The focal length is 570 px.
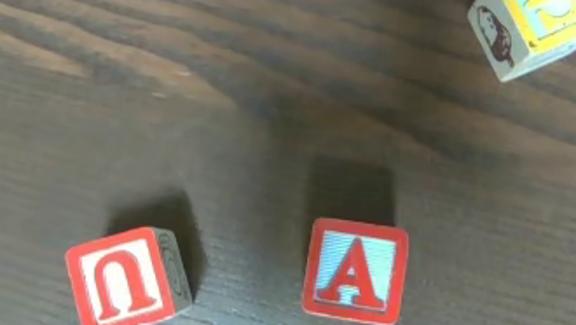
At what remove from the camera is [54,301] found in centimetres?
20.6

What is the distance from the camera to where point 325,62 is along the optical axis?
0.218 m

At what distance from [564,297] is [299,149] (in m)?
0.108

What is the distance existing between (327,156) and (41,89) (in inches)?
4.49

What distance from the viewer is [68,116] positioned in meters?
0.217

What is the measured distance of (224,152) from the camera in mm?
213

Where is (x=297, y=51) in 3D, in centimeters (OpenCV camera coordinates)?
(0.3, -4.2, 21.9)

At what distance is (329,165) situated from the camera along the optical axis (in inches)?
8.31

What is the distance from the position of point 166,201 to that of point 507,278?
0.127m

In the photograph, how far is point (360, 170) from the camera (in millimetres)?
210

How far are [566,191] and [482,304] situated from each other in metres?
0.051

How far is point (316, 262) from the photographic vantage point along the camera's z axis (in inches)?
6.91

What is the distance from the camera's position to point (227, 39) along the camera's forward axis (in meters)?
0.220

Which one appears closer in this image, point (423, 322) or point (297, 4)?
point (423, 322)

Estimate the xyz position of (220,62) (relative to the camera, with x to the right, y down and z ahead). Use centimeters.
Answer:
(-2.6, -3.8, 21.9)

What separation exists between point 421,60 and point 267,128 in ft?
0.206

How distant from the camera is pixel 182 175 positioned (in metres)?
0.212

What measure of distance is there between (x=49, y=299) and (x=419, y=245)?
13.8 cm

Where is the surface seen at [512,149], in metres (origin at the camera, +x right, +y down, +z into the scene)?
(0.081, -0.004, 0.210)

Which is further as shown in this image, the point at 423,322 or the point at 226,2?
the point at 226,2
